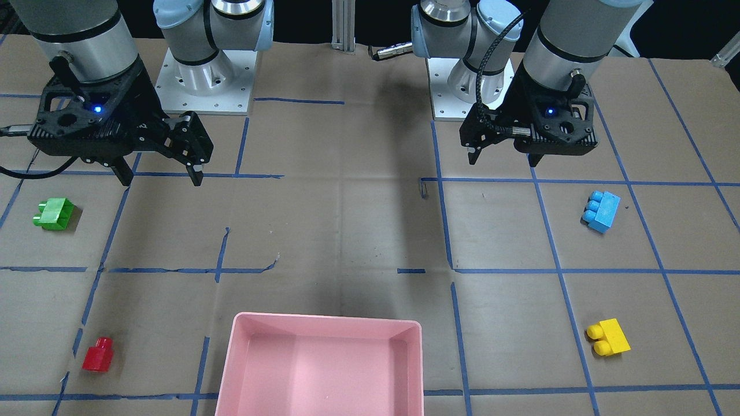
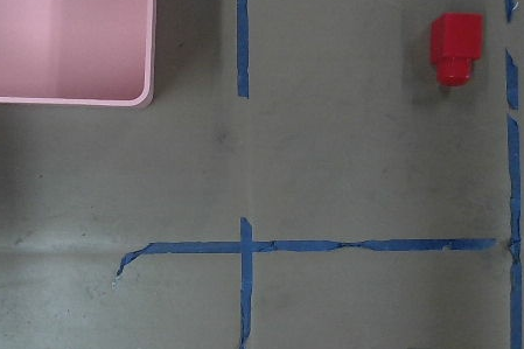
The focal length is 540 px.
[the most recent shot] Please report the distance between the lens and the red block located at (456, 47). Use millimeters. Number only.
450
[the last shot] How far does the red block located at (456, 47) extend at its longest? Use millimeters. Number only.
60
